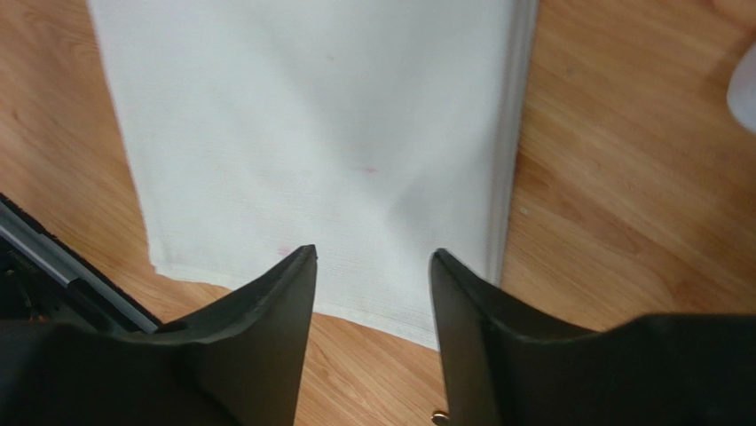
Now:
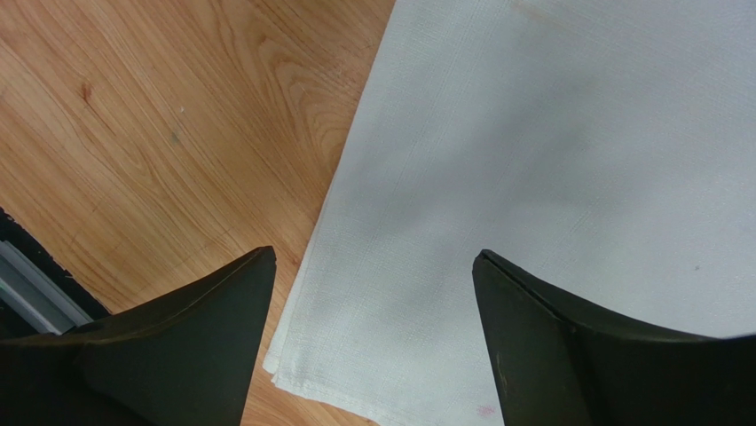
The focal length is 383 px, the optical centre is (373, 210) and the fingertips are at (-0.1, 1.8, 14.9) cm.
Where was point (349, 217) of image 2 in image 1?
[141, 129]
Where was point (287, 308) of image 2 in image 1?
[139, 209]
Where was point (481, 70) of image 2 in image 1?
out of view
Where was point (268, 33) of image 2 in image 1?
[41, 19]
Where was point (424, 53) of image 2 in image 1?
out of view
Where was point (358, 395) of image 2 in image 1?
[206, 267]
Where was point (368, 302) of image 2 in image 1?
[186, 190]
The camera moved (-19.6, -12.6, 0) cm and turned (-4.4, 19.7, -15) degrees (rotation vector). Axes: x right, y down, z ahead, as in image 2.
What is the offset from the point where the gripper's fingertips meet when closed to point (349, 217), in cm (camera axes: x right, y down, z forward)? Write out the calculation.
Same point in image 1: (141, 129)
Lens distortion: small
Corrected for the turn = (141, 129) rotated by (4.4, -19.7, 15) degrees = (-59, -37)
Shift in x = -59 - 349 = -408 px
Pixels from centre = -59 - 373 = -432 px
Depth = (focal length * move right - pixels from centre * move ahead) / shift = (383 * (-19.6) - (-432) * 0) / (-408) = (-7506.8 - 0) / (-408) = -7506.8 / (-408) = 18.4 cm
Right of the camera = (x - centre x) * depth / focal length = (349 - 373) * 18.4 / 383 = -1.2 cm
Down from the camera = (y - centre y) * depth / focal length = (217 - 210) * 18.4 / 383 = 0.3 cm
From the fingertips = (right, down, depth) - fingertips = (-1.2, 0.3, 18.4) - (-0.1, 1.8, 14.9) = (-1.1, -1.5, 3.5) cm
Is that point where the fingertips would close? no
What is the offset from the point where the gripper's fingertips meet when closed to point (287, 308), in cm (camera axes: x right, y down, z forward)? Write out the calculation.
Same point in image 1: (139, 209)
Lens distortion: small
Corrected for the turn = (139, 209) rotated by (4.4, -19.7, 15) degrees = (-88, 69)
Shift in x = -88 - 287 = -375 px
Pixels from centre = -88 - 373 = -461 px
Depth = (focal length * move right - pixels from centre * move ahead) / shift = (383 * (-19.6) - (-461) * 0) / (-375) = (-7506.8 - 0) / (-375) = -7506.8 / (-375) = 20.0 cm
Right of the camera = (x - centre x) * depth / focal length = (287 - 373) * 20.0 / 383 = -4.5 cm
Down from the camera = (y - centre y) * depth / focal length = (308 - 210) * 20.0 / 383 = 5.1 cm
From the fingertips = (right, down, depth) - fingertips = (-4.5, 5.1, 20.0) - (-0.1, 1.8, 14.9) = (-4.4, 3.3, 5.1) cm
Is that point where the fingertips would close? no
